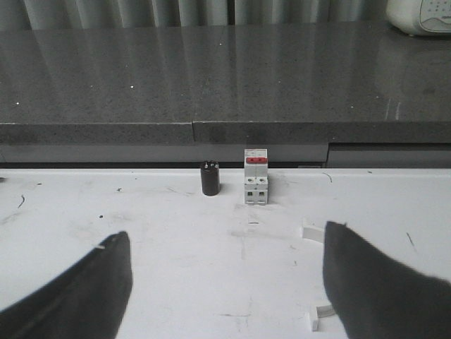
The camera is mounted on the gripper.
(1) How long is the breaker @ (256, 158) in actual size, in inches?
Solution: 3.3
